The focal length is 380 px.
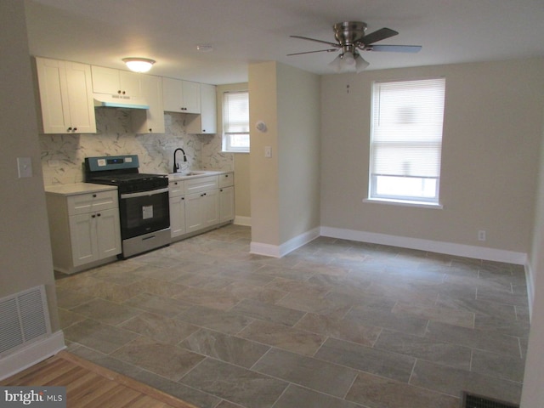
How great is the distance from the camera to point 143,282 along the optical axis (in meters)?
3.96

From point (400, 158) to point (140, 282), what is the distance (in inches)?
139

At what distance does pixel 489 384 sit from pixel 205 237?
4141 millimetres

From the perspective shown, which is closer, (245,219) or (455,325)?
(455,325)

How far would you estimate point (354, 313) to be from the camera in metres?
3.26

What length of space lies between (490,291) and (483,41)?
7.59 feet

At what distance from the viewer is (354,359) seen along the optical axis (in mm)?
2609

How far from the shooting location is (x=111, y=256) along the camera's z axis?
179 inches

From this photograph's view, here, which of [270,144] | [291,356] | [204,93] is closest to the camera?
[291,356]

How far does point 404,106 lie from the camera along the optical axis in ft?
16.1

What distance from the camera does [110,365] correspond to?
2.54 meters

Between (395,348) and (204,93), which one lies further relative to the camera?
(204,93)

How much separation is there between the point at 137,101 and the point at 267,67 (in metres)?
1.88

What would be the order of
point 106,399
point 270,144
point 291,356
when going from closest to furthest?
point 106,399 < point 291,356 < point 270,144

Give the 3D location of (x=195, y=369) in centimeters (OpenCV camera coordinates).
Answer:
(-50, 108, 251)

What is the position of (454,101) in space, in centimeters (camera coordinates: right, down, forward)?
(217, -122, 455)

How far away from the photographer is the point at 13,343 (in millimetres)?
2418

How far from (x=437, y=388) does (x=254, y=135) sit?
3.28m

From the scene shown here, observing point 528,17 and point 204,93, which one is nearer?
point 528,17

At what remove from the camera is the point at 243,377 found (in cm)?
242

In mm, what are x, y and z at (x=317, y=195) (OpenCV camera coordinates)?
(664, -118, 5594)

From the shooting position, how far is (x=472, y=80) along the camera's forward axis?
4.42 m

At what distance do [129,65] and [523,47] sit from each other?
13.1ft
